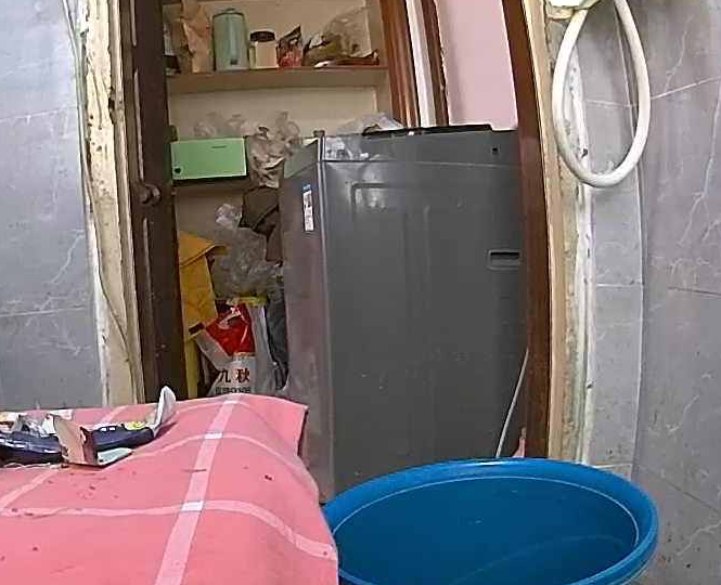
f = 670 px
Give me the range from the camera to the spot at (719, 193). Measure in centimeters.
Approximately 82.1cm.
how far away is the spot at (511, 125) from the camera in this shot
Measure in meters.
Close to 1.594m.
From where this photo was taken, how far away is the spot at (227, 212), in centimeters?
I'd say 190.7cm.
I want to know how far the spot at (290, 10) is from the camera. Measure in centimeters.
Roughly 226.2cm.
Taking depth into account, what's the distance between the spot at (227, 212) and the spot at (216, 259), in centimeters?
Looks like 14.1cm.
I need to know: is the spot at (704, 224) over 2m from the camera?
no
